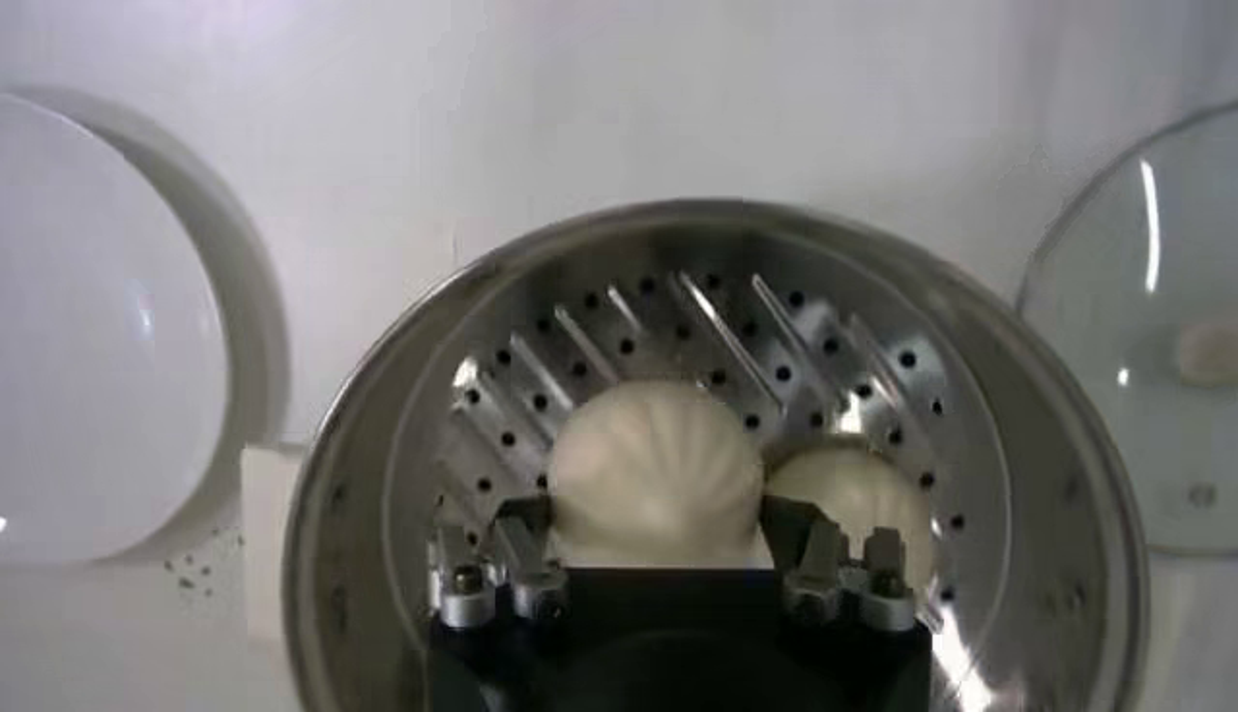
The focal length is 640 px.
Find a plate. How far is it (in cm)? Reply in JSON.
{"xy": [113, 349], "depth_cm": 43.5}
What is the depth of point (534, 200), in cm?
40.4
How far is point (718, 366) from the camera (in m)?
0.273
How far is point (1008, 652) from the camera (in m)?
0.269
